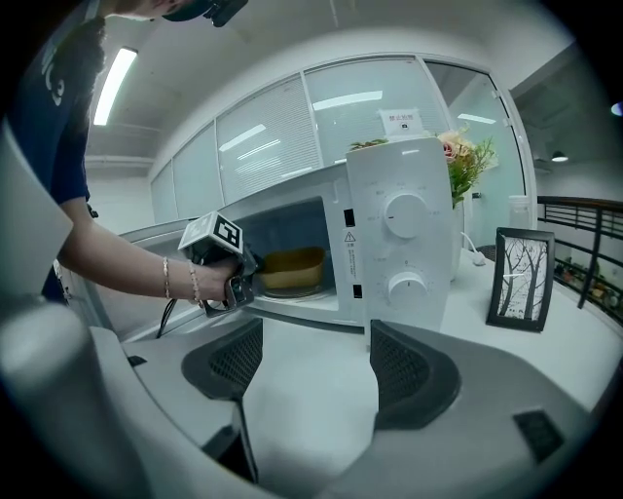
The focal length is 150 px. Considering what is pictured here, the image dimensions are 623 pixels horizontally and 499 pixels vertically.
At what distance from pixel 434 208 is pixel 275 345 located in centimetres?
29.1

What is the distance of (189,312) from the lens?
262 mm

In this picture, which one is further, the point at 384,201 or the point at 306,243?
the point at 306,243

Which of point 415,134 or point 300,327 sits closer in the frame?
point 300,327

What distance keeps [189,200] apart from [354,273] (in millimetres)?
2274

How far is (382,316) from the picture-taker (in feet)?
0.54

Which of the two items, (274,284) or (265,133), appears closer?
(274,284)

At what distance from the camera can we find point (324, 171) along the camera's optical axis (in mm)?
176

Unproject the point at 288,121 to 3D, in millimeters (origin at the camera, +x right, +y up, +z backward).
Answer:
(-207, 1121, -1042)

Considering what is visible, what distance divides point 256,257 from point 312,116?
1.32 metres

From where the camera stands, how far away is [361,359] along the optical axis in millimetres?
171

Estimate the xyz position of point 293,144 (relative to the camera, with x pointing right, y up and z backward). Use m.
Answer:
(-0.158, 0.883, -1.085)

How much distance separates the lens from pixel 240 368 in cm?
6.1

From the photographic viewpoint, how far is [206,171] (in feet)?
4.53

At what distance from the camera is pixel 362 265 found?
161 mm

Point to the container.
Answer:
(289, 266)

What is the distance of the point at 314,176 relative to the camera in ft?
0.60

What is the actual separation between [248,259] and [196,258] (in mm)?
91
